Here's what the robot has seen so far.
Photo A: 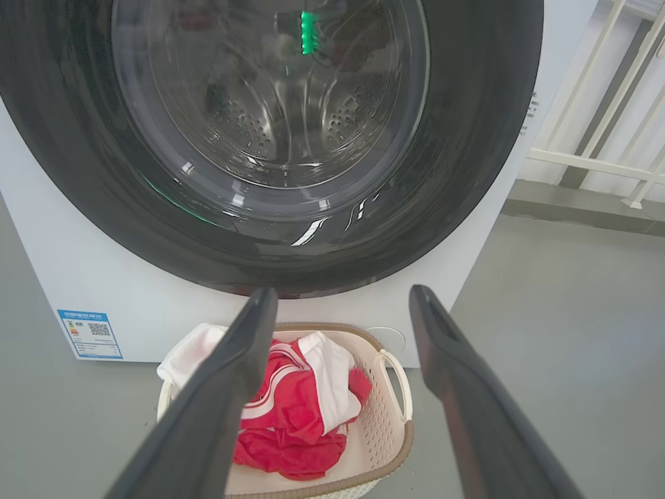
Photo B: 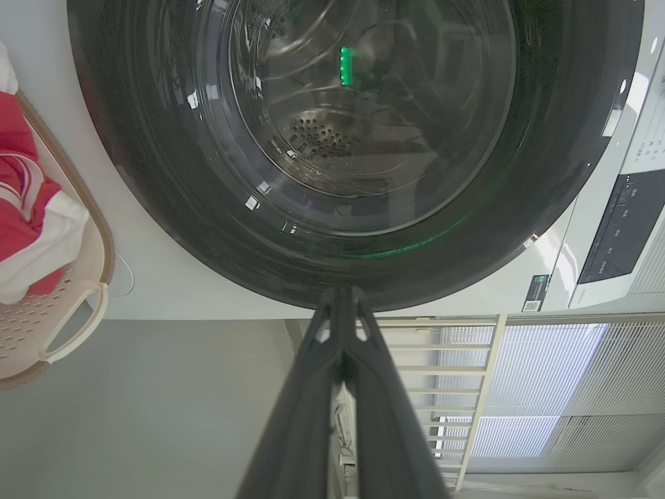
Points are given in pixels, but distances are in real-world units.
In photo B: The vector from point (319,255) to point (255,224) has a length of 80 mm.
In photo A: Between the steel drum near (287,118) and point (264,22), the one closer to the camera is point (264,22).
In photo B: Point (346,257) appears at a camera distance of 388 mm.
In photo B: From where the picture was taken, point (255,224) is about 375 mm away.
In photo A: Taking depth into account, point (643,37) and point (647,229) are 669 mm apart.
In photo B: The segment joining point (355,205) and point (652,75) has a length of 297 mm.
